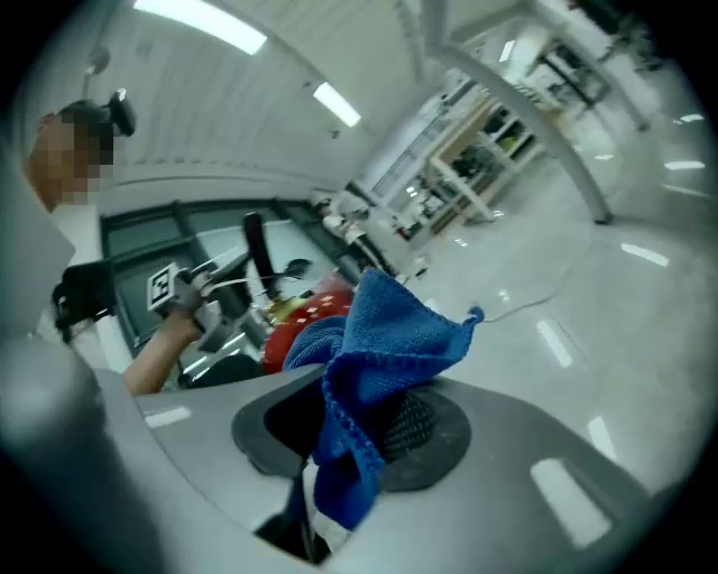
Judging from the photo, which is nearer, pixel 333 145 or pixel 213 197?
pixel 213 197

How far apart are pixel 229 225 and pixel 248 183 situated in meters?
0.713

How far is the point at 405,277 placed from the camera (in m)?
2.294

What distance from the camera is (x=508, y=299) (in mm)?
478

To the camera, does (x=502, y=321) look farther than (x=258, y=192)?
No

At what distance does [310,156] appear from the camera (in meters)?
2.690

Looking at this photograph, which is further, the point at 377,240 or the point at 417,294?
the point at 377,240

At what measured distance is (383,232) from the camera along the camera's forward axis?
2.914 metres

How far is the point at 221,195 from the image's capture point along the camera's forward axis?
1.783 meters

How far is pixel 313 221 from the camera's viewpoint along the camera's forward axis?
291.4 cm

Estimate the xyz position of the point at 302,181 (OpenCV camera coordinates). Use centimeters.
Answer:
(-108.9, -202.1, 298.9)

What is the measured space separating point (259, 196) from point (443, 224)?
128.84 inches

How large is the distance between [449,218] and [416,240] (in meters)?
0.928

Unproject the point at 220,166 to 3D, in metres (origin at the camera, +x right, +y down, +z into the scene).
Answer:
(-1.802, -1.538, 1.612)

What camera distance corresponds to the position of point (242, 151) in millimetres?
1705

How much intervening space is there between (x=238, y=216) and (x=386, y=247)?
2.415 m

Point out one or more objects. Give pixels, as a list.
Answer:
- cloth [381, 325]
- red extinguisher [303, 320]

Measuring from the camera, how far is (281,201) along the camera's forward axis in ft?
9.010
